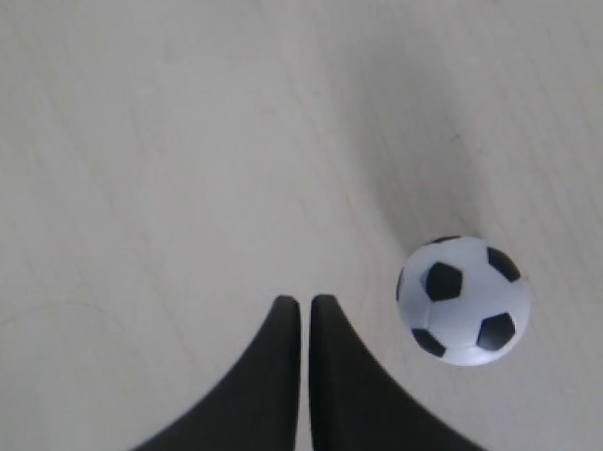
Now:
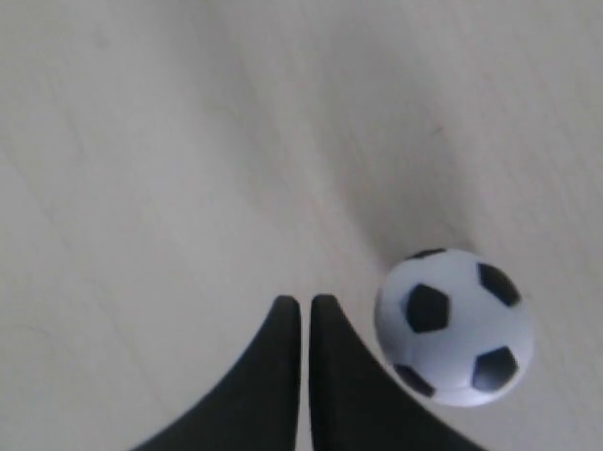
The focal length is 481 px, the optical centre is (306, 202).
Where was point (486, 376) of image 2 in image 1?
[489, 337]
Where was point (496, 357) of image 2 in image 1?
[498, 322]
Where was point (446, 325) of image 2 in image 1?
[458, 295]
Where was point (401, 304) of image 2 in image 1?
[420, 278]
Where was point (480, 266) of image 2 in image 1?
[488, 249]
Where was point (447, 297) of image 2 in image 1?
[460, 272]
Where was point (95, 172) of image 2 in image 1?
[155, 161]
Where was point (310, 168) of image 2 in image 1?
[344, 165]
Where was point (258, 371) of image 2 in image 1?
on the gripper
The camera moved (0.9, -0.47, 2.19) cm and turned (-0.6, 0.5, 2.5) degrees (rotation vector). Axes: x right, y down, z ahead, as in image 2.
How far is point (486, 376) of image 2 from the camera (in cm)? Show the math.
Match in image 1: (489, 337)
Lens distortion: small
Without the rotation = (489, 337) rotated by (0.6, -0.5, -2.5) degrees = (489, 323)
Parallax in y = 323 - 376 = -53 px
Pixels from centre = 323 - 202 = 121 px
Depth = (focal length · move down - pixels from centre · move ahead) / parallax = (481 · (-0.47) - 121 · 2.19) / (-53) = (-226.07 - 264.99) / (-53) = -491.06 / (-53) = 9.3 cm
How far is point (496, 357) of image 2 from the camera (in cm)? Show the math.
Match in image 1: (498, 322)
Lens distortion: small
Without the rotation = (498, 322) rotated by (0.6, -0.5, -2.5) degrees = (498, 308)
Parallax in y = 308 - 357 = -49 px
Pixels from centre = 308 - 202 = 106 px
Depth = (focal length · move down - pixels from centre · move ahead) / parallax = (481 · (-0.47) - 106 · 2.19) / (-49) = (-226.07 - 232.14) / (-49) = -458.21 / (-49) = 9.4 cm
